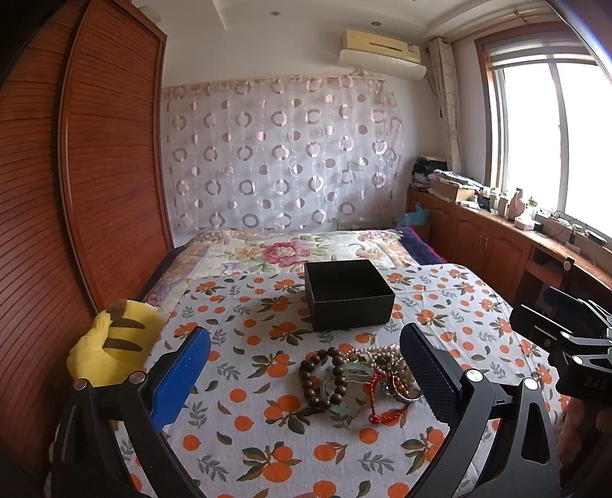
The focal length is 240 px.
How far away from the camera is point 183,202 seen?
202.9 centimetres

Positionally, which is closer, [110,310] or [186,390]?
[186,390]

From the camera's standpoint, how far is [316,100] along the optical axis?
178.8cm

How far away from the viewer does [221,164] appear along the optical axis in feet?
6.385

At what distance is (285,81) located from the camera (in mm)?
1685

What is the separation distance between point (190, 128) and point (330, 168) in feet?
4.578

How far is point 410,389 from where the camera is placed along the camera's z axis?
24.2 cm

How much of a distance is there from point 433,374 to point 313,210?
7.293 ft

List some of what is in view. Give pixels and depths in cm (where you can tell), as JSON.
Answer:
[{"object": "orange-print cloth", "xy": [268, 441], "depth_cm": 19.1}, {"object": "wooden bead bracelet", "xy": [323, 377]}, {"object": "open black box", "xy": [349, 293]}, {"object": "red cord", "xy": [383, 406]}]

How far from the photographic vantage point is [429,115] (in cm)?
189.5

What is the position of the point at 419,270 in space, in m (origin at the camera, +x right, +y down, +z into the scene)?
(0.272, 0.023, 0.520)

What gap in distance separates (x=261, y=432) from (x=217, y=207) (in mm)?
2180

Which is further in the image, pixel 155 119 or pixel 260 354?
pixel 155 119

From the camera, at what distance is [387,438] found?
188mm

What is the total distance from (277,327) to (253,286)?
140 mm

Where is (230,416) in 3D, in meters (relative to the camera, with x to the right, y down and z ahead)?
(-0.085, 0.177, 0.216)

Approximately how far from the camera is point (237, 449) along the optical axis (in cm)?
17.8

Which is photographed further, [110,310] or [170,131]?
[170,131]
